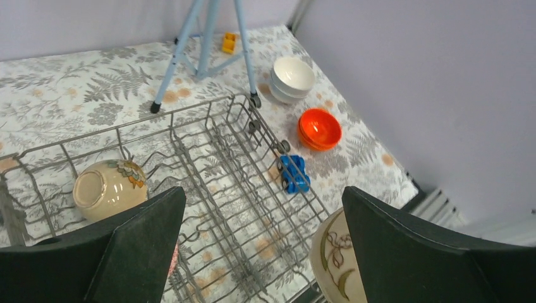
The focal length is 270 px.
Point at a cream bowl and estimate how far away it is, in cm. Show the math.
Pixel: (292, 74)
Edges: (273, 63), (311, 89)
Size in pixels = sqrt((311 - 273)^2 + (89 - 63)^2) = 46 px
Actual size: about 11.6 cm
Depth = focal length * actual size / size in pixels = 270 * 11.6 / 46 = 68.1 cm
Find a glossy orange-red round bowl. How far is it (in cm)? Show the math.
Pixel: (318, 124)
Edges: (303, 114), (337, 143)
Size in pixels = sqrt((337 - 303)^2 + (143 - 114)^2) = 45 px
Actual size: about 11.0 cm
Depth = focal length * actual size / size in pixels = 270 * 11.0 / 45 = 66.0 cm
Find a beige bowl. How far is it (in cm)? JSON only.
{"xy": [110, 186], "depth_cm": 40.7}
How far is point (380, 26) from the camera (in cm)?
76.4
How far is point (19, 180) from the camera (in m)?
0.457
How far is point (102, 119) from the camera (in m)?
0.561
